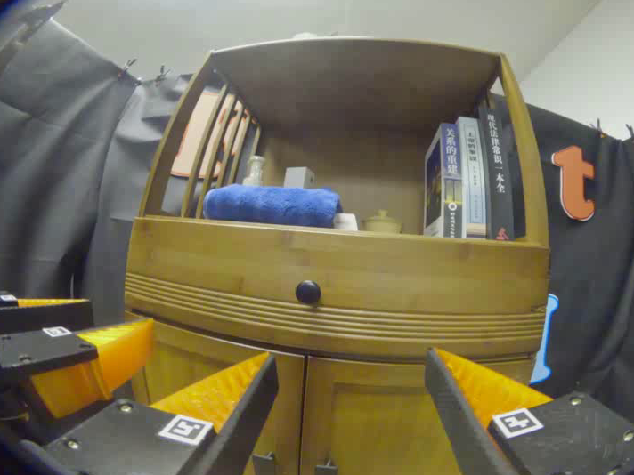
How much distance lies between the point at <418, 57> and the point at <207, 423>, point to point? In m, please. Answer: 0.634 meters
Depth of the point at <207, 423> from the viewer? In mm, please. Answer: 70 millimeters
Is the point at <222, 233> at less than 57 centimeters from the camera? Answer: yes
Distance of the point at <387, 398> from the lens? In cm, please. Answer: 25.9 centimeters
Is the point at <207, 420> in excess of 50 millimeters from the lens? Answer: yes
